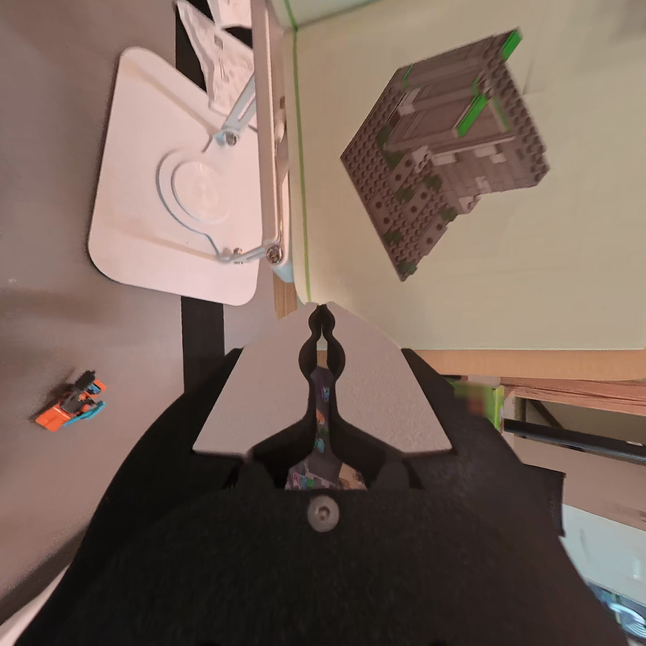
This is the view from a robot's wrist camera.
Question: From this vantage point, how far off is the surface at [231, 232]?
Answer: 325 mm

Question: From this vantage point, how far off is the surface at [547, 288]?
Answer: 137 mm

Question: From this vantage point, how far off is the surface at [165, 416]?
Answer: 72 mm

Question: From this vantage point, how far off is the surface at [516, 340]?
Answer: 144 mm

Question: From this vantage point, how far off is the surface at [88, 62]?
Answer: 231 mm

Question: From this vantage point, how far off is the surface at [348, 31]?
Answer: 154 mm

